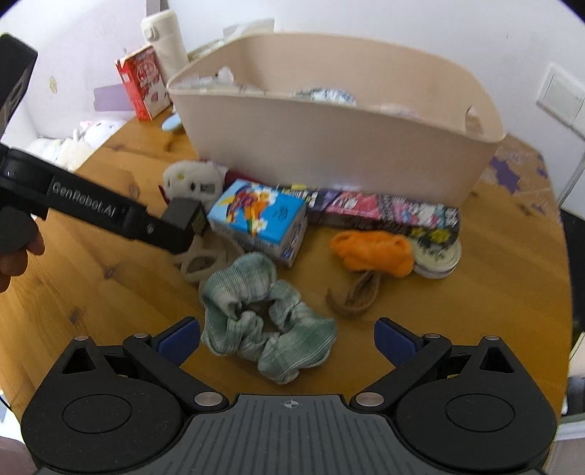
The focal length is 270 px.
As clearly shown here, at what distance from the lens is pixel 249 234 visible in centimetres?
19.1

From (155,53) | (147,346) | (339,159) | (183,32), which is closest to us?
(147,346)

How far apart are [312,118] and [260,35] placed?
0.721ft

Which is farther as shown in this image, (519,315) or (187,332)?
(519,315)

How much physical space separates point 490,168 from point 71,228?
556 millimetres

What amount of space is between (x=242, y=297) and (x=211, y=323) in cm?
2.7

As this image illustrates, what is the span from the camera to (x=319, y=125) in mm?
184

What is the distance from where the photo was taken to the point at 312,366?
0.159 metres

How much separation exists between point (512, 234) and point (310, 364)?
25.2 cm

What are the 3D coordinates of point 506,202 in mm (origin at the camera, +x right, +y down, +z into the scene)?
(255, -44, 245)

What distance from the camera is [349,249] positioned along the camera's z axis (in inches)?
7.90

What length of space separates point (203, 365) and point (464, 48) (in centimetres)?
53.2

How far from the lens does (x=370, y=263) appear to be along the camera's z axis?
194 millimetres

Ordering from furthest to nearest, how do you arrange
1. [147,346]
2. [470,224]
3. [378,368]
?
[470,224]
[378,368]
[147,346]

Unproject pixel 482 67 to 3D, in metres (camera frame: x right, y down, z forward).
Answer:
(0.301, -0.276, 0.281)

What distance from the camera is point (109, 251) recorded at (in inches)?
9.36

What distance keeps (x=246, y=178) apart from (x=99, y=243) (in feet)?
0.605

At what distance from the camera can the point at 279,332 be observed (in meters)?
0.178

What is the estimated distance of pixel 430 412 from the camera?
43mm

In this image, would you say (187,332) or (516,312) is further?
(516,312)

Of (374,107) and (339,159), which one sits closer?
(339,159)

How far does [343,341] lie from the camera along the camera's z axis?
0.183 meters

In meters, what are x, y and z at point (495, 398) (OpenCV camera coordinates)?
(0.048, 0.038, 0.041)
